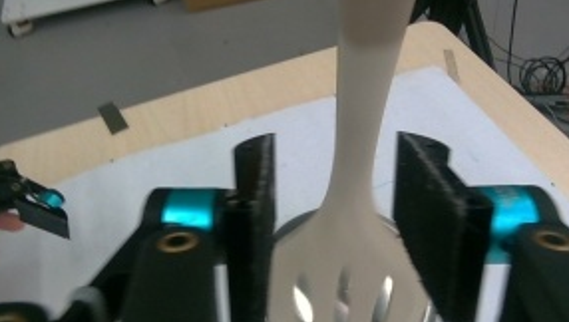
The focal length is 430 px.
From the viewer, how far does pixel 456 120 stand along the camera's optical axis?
45.3 cm

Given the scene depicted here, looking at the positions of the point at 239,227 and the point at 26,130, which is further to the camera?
the point at 26,130

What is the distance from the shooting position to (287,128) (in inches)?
18.27

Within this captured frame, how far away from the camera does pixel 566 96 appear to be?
1.372 m

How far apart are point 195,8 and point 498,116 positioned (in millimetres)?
1608

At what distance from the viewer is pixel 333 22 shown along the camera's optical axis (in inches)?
68.20

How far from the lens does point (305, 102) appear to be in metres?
0.510

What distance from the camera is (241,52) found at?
5.396 feet

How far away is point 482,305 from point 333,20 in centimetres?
157.2

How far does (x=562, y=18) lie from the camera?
5.561 ft

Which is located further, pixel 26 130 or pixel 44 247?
pixel 26 130

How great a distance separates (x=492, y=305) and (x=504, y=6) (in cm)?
180.1

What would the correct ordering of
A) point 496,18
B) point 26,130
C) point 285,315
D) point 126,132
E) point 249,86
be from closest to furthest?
point 285,315, point 126,132, point 249,86, point 26,130, point 496,18

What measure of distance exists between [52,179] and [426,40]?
19.18 inches

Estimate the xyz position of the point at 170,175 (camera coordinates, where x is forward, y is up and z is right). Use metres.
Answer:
(0.433, -0.015, -0.113)

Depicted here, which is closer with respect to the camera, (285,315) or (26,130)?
(285,315)

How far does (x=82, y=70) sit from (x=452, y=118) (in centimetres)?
153.2

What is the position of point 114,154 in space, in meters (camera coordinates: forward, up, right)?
(0.481, 0.008, -0.188)

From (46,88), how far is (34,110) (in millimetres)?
111

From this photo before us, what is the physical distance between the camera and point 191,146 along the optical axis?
17.98 inches

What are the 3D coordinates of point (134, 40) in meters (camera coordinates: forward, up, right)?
(1.733, 0.483, -0.601)

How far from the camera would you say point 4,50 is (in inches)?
68.57

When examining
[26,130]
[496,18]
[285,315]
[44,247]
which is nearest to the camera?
[285,315]
